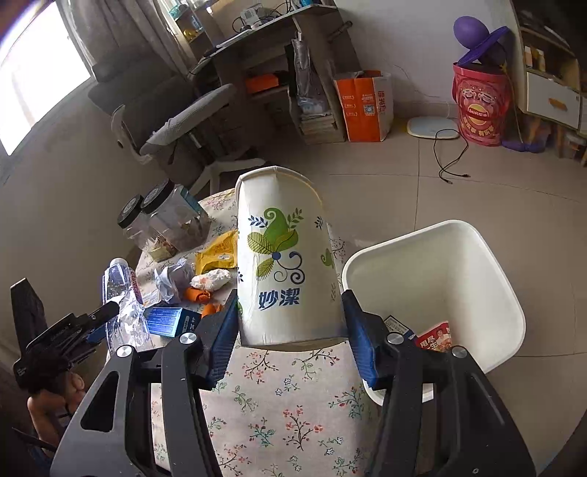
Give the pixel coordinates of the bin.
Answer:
(488, 264)

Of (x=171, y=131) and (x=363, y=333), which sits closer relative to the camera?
(x=363, y=333)

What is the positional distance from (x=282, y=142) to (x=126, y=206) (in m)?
1.085

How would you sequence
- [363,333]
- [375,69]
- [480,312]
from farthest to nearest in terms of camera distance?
1. [375,69]
2. [480,312]
3. [363,333]

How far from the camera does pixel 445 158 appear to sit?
0.724 meters

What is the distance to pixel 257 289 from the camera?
0.097 meters

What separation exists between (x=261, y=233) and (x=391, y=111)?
44.33 inches

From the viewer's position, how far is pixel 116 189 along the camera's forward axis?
95.0cm

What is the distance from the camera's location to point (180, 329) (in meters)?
0.318

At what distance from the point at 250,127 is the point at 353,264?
1288mm

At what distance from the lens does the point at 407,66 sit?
782mm

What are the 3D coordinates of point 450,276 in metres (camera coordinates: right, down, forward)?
(0.289, 0.067, 0.339)

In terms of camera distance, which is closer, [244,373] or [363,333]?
[363,333]

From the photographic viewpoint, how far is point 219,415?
237mm

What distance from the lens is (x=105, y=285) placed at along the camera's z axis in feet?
0.744

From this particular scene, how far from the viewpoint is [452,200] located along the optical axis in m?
0.602

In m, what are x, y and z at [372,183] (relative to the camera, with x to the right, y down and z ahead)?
(0.299, -0.213, 0.799)

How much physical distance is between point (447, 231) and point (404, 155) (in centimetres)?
68.1

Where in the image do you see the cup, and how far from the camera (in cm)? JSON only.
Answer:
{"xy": [286, 264], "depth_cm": 9.9}
